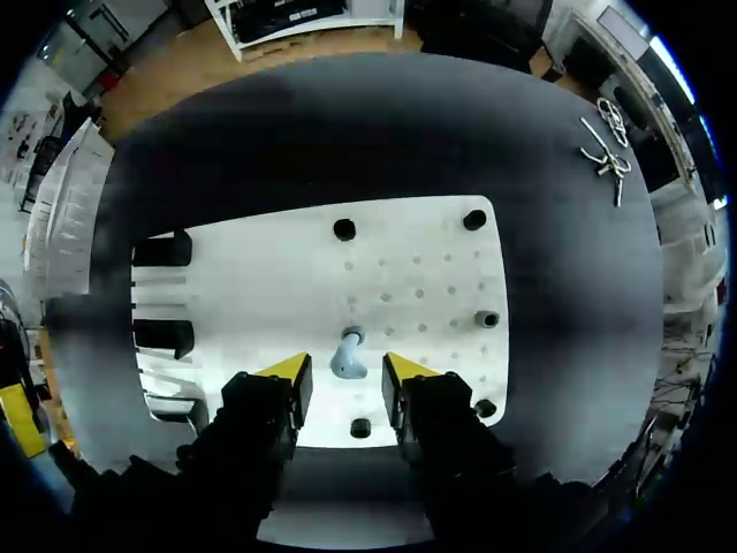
Depth estimate for the spot at pixel [430, 265], please. (in millimeters)
Answer:
Roughly 140 millimetres.
Tell me which of the spot at pixel [339, 75] and the spot at pixel [298, 209] is more distant from the lens.
Answer:
The spot at pixel [339, 75].
What distance is the spot at pixel [407, 350] from the camera at in millimeters?
Answer:
Roughly 134 millimetres.
Measure the spot at pixel [447, 161] to the spot at pixel [491, 242], straight line. (in millimeters)
Answer:
Roughly 66 millimetres.
What is the depth value of the spot at pixel [506, 399] in millimeters?
Answer:
Roughly 132 millimetres.
